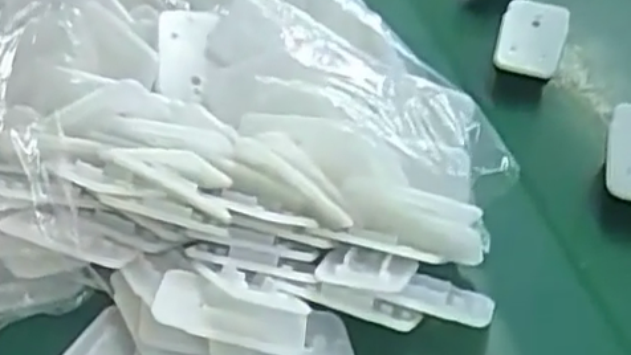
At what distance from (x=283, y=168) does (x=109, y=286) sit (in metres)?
0.103

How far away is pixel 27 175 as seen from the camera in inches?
16.01

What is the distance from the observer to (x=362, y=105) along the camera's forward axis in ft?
1.339

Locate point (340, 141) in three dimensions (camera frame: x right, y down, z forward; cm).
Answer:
(1.1, -1.8, 40.2)

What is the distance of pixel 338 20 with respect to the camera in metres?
0.457

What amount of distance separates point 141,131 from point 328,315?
0.436 ft

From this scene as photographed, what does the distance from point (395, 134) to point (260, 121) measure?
7.2cm

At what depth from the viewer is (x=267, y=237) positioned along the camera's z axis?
407mm

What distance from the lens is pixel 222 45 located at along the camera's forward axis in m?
0.450

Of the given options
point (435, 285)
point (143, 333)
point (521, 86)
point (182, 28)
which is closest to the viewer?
point (143, 333)

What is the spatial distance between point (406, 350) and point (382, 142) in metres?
0.098

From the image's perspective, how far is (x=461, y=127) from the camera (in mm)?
422

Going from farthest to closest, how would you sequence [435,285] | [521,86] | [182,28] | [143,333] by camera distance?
[521,86] → [182,28] → [435,285] → [143,333]

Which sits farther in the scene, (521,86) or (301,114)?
(521,86)

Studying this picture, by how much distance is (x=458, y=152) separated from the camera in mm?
418

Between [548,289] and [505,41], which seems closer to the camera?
[548,289]

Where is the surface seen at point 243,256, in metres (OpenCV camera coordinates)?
(-0.036, 0.039, 0.397)

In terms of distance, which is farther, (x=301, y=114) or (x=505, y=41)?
(x=505, y=41)

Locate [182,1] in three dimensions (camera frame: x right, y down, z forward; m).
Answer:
(-0.078, -0.103, 0.466)

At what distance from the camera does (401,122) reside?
0.407m

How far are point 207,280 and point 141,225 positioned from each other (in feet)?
0.182

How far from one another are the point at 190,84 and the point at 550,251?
0.215 m

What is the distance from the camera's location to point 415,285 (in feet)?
1.285
